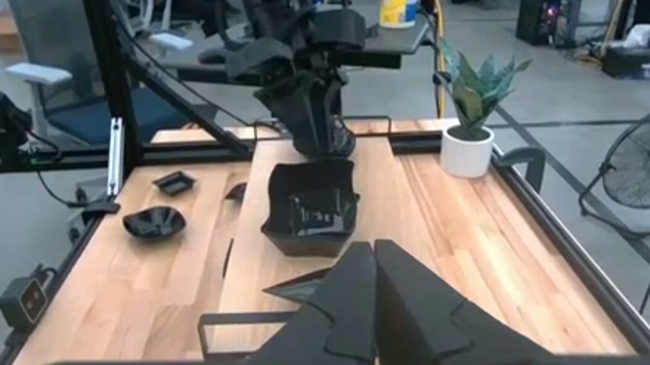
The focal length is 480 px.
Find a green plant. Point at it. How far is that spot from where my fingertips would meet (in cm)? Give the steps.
Where the fingertips would meet: at (375, 261), depth: about 10.9 cm
Green plant: at (477, 89), depth: about 82.5 cm
Ahead = object depth - fingertip depth = 82.5 - 10.9 = 71.6 cm
Right of the fingertips: about 24.7 cm
Down from the fingertips: about -17.5 cm
Total distance = sqrt(ahead^2 + right^2 + down^2) = sqrt(71.6^2 + 24.7^2 + (-17.5)^2) = 77.7 cm
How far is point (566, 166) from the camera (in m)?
2.713
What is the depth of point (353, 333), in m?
0.064
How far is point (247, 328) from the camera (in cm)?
38.5
